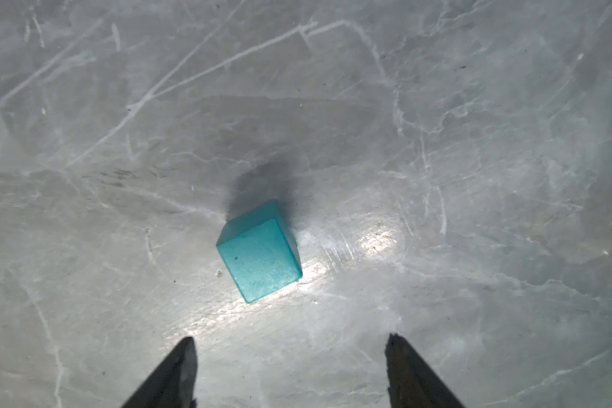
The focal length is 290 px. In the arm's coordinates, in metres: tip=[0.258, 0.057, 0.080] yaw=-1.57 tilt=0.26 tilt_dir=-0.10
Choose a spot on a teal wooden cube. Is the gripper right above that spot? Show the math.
Teal wooden cube: at (260, 250)
Spot straight below the gripper: (287, 287)
Gap right in the picture ≈ -0.012 m
Gap up in the picture ≈ 0.017 m
Picture right, in the arm's axes = (cos(yaw), sin(yaw)) = (cos(-1.57), sin(-1.57)) = (0.001, -1.000)
Picture up, in the arm's axes = (-sin(yaw), cos(yaw)) = (1.000, 0.001)
Move = gap right · picture right + gap up · picture up = -0.012 · (0.001, -1.000) + 0.017 · (1.000, 0.001) = (0.017, 0.012) m
Goal = tip + move = (0.258, 0.057) + (0.017, 0.012) = (0.275, 0.069) m
Length of the move = √(0.017² + 0.012²) = 0.021 m
Lined up (within 0.02 m)? 0.021 ≥ 0.02, so no
